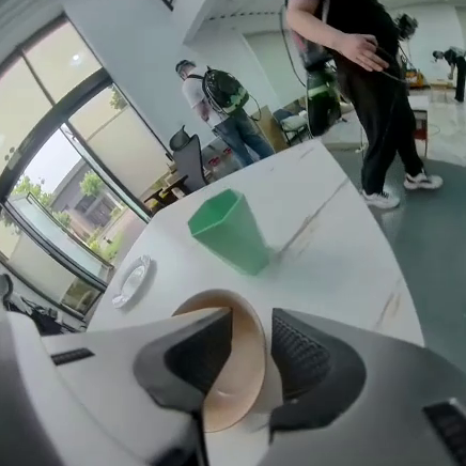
Q: Sanity check: how long is the cup at (x=230, y=233) really? [centimetres]
A: 10.7cm
Q: I need the width of the cup at (x=230, y=233). [centimetres]
A: 5.4cm
Q: Estimate how far the plate at (x=130, y=280) lies from the cup at (x=230, y=233) in the physical scene. [centimetres]
A: 39.1cm
